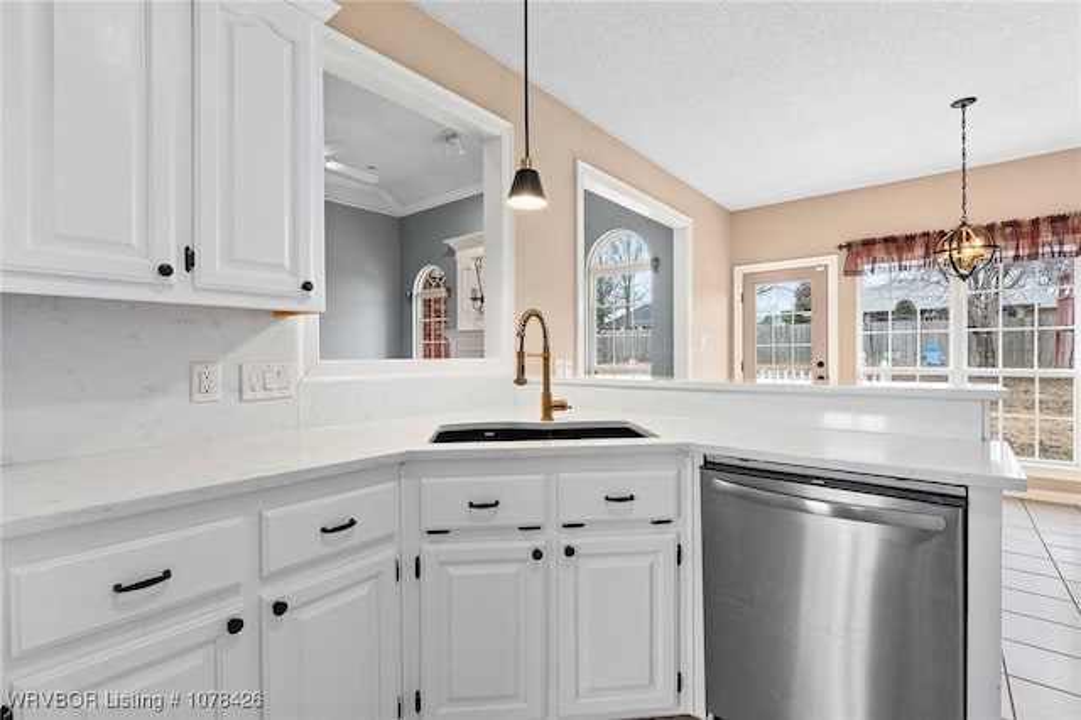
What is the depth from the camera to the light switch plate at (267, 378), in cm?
177.0
